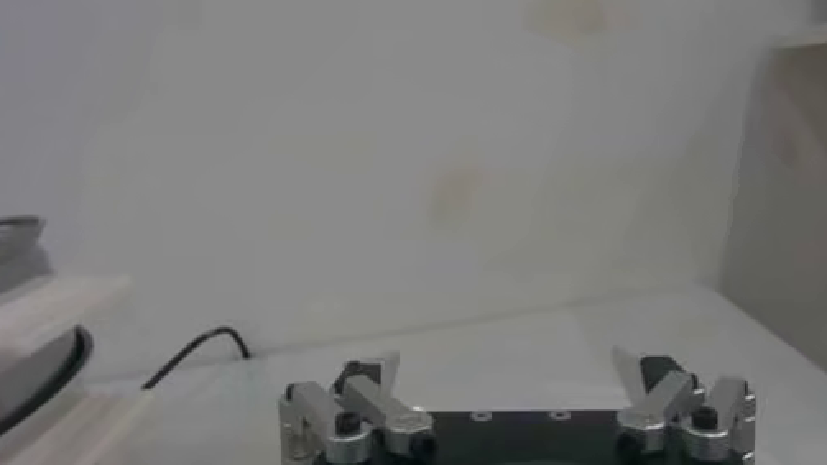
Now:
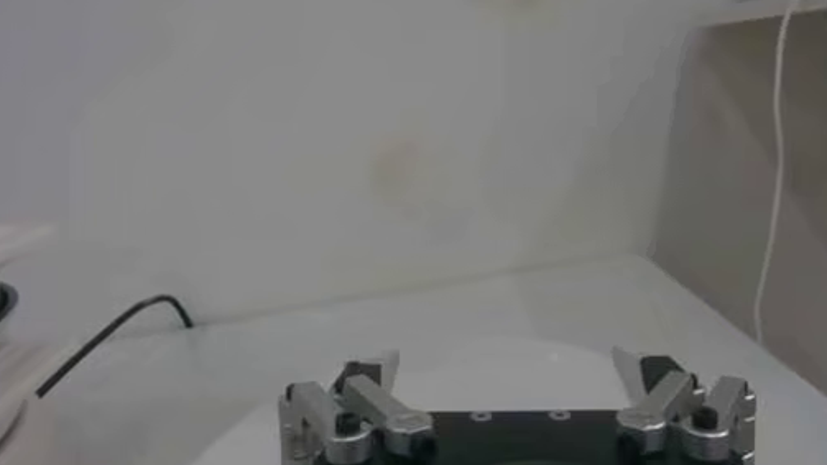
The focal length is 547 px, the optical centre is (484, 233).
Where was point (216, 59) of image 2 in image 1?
[279, 94]
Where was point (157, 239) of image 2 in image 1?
[218, 271]
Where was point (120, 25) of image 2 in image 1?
[189, 62]
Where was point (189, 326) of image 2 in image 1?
[247, 357]
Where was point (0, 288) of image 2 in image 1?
[77, 333]
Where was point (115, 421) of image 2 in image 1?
[179, 459]
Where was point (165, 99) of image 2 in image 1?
[229, 133]
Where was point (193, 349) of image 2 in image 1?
[251, 381]
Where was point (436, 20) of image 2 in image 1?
[498, 50]
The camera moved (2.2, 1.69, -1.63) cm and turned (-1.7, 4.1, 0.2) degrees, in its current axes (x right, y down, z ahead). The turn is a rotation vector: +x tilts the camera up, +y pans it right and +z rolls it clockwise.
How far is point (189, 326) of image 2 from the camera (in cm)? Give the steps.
In image 1: (247, 357)
Lens distortion: small
Without the rotation = (247, 357) rotated by (1.7, -4.1, -0.2) degrees = (201, 345)
Disparity in y = 345 - 326 = 19 px
Pixels from centre = 345 - 233 = 112 px
Depth = (focal length * move down - pixels from centre * move ahead) / disparity = (547 * 1.69 - 112 * (-1.63)) / 19 = (924.43 - (-182.56)) / 19 = 1106.99 / 19 = 58.3 cm
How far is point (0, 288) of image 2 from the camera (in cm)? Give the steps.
In image 1: (77, 333)
Lens distortion: small
Without the rotation = (77, 333) rotated by (1.7, -4.1, -0.2) degrees = (15, 323)
Disparity in y = 323 - 288 = 35 px
Pixels from centre = 323 - 233 = 90 px
Depth = (focal length * move down - pixels from centre * move ahead) / disparity = (547 * 1.69 - 90 * (-1.63)) / 35 = (924.43 - (-146.7)) / 35 = 1071.13 / 35 = 30.6 cm
